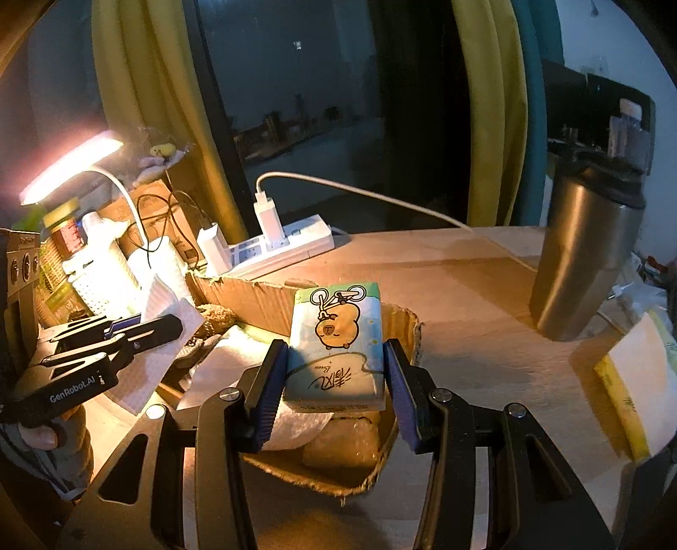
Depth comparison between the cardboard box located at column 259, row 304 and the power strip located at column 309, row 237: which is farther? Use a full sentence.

Of the cardboard box located at column 259, row 304 and the power strip located at column 309, row 237, the one with the larger depth is the power strip.

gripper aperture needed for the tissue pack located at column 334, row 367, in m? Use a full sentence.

The breadth of the tissue pack located at column 334, row 367 is about 0.042 m.

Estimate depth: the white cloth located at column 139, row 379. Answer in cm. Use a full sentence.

The range from the camera to the white cloth located at column 139, row 379 is 13.6 cm.

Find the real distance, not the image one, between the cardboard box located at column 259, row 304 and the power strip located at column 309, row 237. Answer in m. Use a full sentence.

The cardboard box located at column 259, row 304 and the power strip located at column 309, row 237 are 0.147 m apart.

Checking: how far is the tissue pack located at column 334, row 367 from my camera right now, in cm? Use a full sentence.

The depth of the tissue pack located at column 334, row 367 is 10.6 cm.

